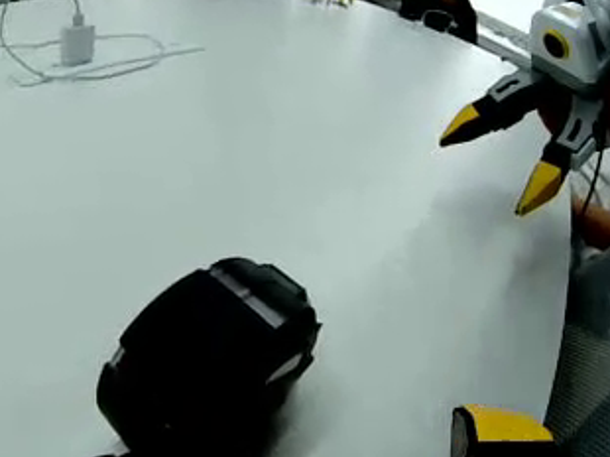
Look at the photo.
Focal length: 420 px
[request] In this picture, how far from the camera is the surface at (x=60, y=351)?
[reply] That's 178 mm.
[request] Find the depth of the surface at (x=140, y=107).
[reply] Its depth is about 401 mm.
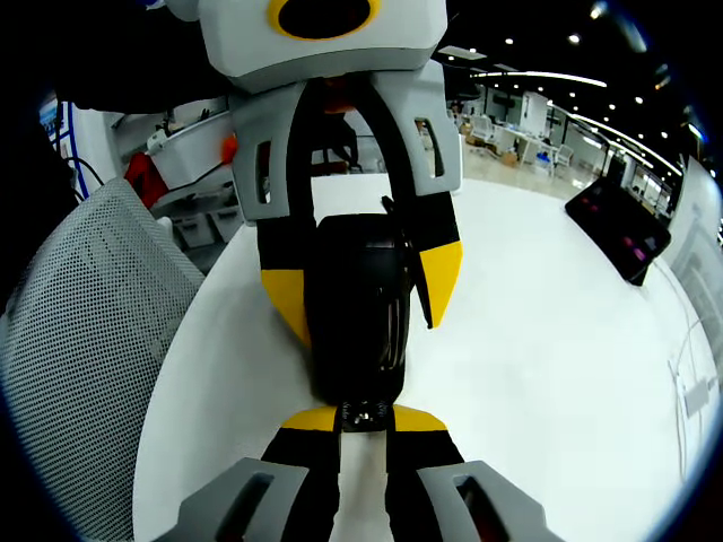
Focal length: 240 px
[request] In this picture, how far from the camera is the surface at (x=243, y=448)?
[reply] That's 104 mm.
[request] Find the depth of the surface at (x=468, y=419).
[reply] Its depth is about 116 mm.
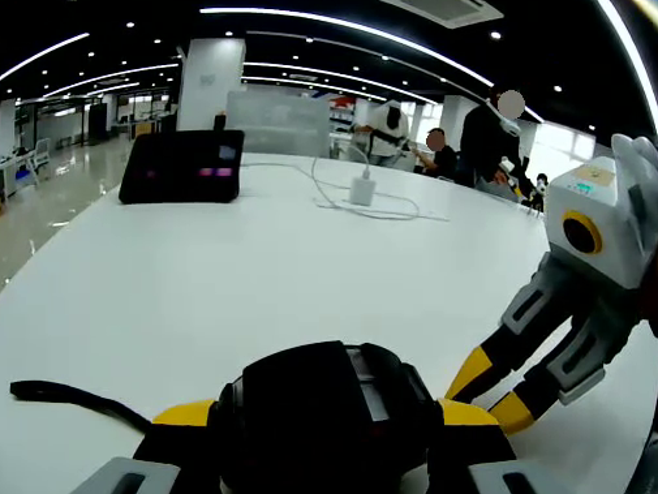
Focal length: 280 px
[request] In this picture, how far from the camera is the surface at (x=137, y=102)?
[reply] That's 3842 mm.
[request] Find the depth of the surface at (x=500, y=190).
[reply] Its depth is about 1331 mm.
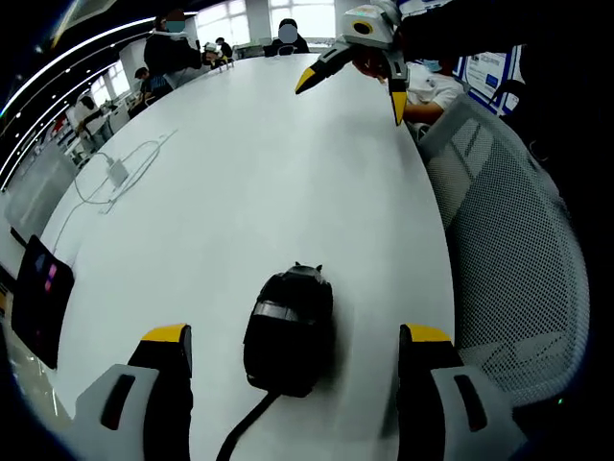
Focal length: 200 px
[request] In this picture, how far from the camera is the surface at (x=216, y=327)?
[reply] That's 171 mm.
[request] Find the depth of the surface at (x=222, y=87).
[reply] Its depth is about 638 mm.
